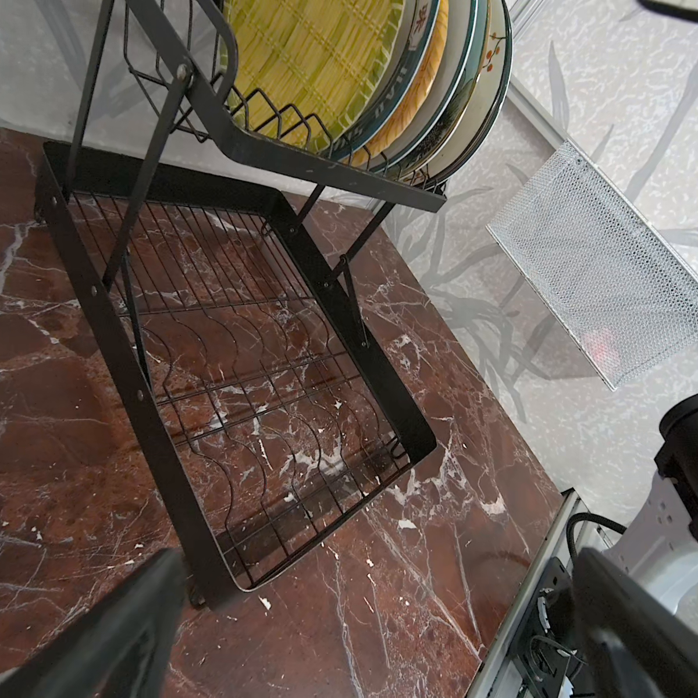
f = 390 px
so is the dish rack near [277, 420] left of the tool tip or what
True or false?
True
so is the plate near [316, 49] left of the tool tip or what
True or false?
True
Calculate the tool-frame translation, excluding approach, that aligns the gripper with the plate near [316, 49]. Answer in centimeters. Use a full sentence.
To line the gripper up with the plate near [316, 49] in its own frame, it should move 4.6 centimeters left and 14.2 centimeters up.
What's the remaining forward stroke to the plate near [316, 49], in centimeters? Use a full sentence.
Counting only the direction the gripper points, the plate near [316, 49] is ahead of the jaw tips by 29.4 centimeters.
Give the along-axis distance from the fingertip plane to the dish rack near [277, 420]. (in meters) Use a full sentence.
Moving straight along its axis, the tool tip reaches the level of the dish rack near [277, 420] after 0.289 meters.
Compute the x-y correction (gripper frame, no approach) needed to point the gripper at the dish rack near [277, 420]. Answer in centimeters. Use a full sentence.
The in-plane displacement from the gripper axis to the dish rack near [277, 420] amounts to 11.0 centimeters left and 17.4 centimeters down.
